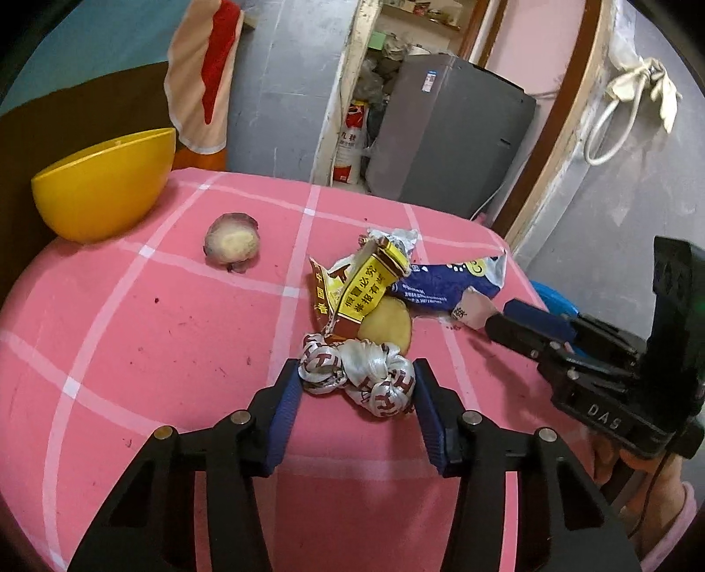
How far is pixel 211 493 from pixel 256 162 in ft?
2.21

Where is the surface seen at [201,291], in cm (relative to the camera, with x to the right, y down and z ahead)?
(-8.9, -0.3, 14.1)

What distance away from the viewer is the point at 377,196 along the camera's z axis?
1.29 metres

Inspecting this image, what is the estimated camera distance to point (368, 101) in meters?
1.26

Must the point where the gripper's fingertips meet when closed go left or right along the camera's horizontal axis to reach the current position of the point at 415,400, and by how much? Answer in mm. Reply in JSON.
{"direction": "right", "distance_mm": 26}

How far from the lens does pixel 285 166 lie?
0.59 metres

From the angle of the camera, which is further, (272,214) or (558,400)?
(272,214)

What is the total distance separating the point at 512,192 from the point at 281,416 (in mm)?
1052

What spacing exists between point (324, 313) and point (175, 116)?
14.06 inches

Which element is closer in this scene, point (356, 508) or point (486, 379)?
point (356, 508)

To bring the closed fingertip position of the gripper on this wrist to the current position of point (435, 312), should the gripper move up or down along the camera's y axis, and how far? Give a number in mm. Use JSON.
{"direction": "up", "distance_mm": 24}

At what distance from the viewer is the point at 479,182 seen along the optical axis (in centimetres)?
105.3

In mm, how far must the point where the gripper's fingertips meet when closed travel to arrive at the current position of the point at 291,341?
36

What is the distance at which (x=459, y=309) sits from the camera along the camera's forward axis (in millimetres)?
175

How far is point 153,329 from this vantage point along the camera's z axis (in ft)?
0.37

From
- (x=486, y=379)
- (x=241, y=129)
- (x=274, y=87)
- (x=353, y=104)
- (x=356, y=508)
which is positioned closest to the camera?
(x=356, y=508)

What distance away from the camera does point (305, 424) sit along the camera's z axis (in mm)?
107

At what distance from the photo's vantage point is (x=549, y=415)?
13.4 centimetres

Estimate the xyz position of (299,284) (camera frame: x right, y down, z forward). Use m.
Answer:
(-0.035, -0.008, 0.171)

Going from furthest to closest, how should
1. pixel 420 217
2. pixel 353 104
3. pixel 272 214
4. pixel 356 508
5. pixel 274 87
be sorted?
1. pixel 353 104
2. pixel 274 87
3. pixel 420 217
4. pixel 272 214
5. pixel 356 508

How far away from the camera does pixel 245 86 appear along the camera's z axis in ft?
1.38

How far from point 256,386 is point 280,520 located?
0.06 metres

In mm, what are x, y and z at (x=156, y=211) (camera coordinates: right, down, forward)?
(-161, -70, 170)

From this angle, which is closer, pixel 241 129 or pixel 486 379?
pixel 486 379

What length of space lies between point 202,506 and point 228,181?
263 millimetres

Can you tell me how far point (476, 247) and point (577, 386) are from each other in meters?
0.20

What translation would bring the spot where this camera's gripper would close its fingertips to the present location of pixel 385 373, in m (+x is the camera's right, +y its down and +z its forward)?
(0.013, -0.004, -0.025)
